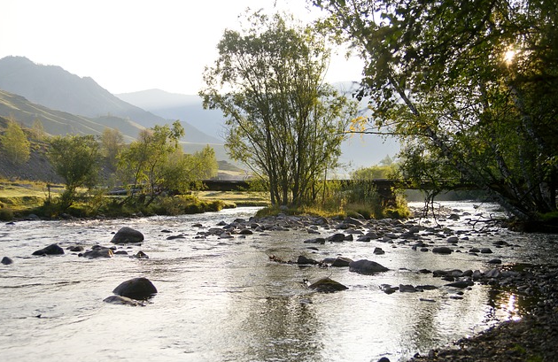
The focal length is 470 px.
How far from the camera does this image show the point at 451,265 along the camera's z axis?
10.9 meters

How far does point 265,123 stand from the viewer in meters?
31.2

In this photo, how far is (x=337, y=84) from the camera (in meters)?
33.2

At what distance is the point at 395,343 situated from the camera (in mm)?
5322

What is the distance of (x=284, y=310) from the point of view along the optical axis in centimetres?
693

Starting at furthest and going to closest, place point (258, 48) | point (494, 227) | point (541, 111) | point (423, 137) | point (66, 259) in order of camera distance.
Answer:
1. point (258, 48)
2. point (494, 227)
3. point (423, 137)
4. point (66, 259)
5. point (541, 111)

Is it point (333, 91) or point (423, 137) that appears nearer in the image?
point (423, 137)

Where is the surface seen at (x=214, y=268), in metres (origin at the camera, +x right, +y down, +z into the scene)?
(-1.49, 2.03, 10.83)

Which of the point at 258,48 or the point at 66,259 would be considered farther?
the point at 258,48

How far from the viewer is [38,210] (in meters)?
30.5

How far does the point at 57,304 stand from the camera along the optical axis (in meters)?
7.31

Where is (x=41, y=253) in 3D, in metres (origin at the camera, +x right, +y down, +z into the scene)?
(-6.75, 2.06, 13.24)

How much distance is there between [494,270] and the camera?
9.31m

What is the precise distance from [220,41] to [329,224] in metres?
14.3

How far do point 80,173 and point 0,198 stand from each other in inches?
355

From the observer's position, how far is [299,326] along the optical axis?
6.10 m

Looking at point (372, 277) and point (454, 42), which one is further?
point (372, 277)

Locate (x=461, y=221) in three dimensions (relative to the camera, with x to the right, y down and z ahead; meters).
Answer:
(11.19, 2.49, 28.65)

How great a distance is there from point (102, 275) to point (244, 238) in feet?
28.1

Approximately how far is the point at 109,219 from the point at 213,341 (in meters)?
28.0

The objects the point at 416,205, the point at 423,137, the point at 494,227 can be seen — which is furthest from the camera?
the point at 416,205

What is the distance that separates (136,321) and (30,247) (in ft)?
34.7

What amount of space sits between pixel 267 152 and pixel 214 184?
14512 mm
